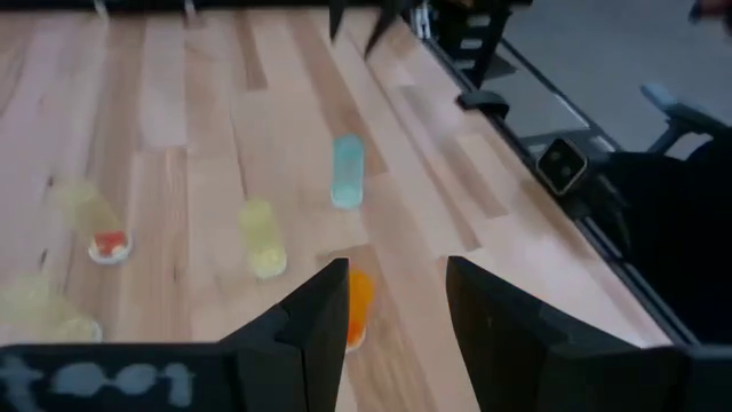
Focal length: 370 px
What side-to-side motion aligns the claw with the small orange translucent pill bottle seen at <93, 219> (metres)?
0.184 m to the left.
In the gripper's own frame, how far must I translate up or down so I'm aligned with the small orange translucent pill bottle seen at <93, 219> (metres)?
0.030 m down.
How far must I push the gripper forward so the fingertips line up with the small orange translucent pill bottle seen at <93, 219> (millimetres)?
118 mm.
